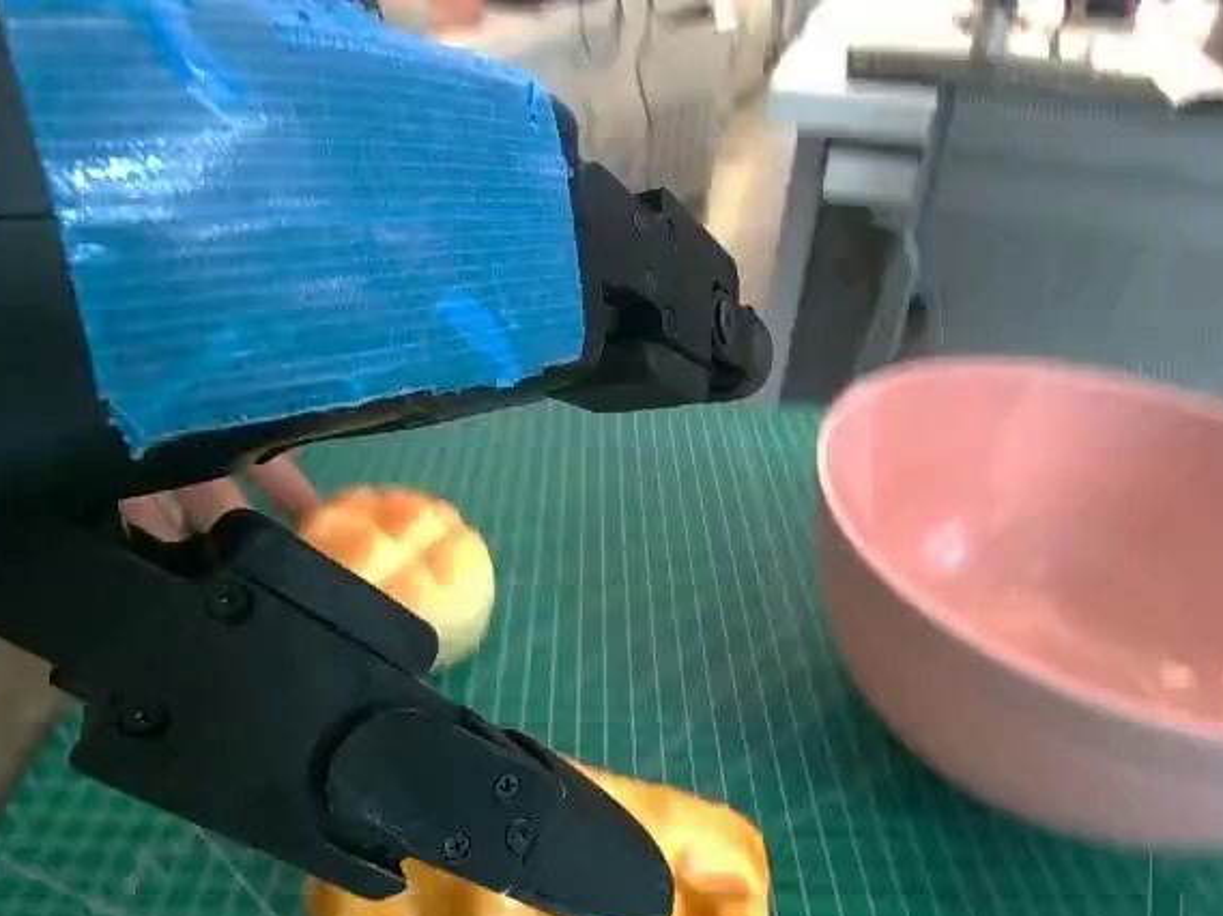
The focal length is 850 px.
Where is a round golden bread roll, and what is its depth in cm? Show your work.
Pixel: (403, 538)
Edge pixels: (346, 491), (486, 628)
Size in pixels = √((486 - 346)² + (628 - 491)²) = 196 px
Actual size ≈ 7.4 cm
Distance from the camera = focal length · actual size / size in pixels = 850 · 7.4 / 196 = 32.1 cm
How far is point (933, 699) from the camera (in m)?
0.221
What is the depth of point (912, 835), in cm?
26.4
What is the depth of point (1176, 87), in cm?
118.0
